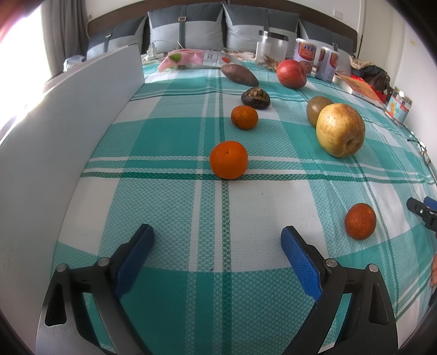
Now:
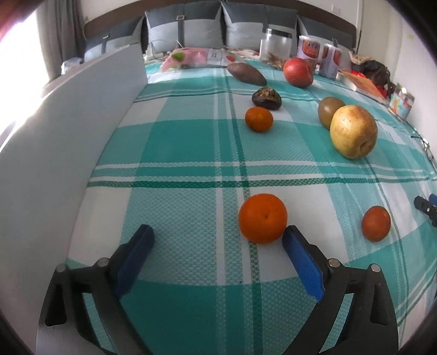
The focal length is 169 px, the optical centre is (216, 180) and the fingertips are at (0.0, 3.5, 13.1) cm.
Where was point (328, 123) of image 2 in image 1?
[315, 121]
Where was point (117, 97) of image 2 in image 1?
[114, 95]
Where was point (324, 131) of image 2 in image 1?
[311, 130]
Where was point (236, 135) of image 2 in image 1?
[221, 132]
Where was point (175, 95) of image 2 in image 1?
[169, 94]
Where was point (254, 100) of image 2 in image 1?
[243, 100]
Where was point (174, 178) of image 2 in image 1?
[158, 170]
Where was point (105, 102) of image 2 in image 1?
[101, 99]
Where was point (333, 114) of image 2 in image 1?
[319, 112]
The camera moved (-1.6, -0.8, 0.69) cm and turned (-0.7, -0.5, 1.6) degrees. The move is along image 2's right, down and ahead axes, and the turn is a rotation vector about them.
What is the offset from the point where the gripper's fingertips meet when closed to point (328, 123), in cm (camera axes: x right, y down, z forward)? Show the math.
In image 1: (315, 121)
Lens distortion: too large to triangulate
Estimated depth ≈ 17.9 cm
Right of the camera ≈ 15.0 cm
Down from the camera ≈ -7.7 cm
Offset = (right, down, depth) - fingertips = (15.0, -7.7, 17.9) - (0.0, 3.5, 13.1) = (15.0, -11.2, 4.8) cm
Would closing now pinch that exact spot? no
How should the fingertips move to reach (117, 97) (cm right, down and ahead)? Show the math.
In image 1: (114, 95)
Lens distortion: too large to triangulate
Estimated depth ≈ 19.3 cm
Right of the camera ≈ -14.3 cm
Down from the camera ≈ -12.1 cm
Offset = (right, down, depth) - fingertips = (-14.3, -12.1, 19.3) - (0.0, 3.5, 13.1) = (-14.3, -15.6, 6.2) cm
Would closing now pinch that exact spot? no
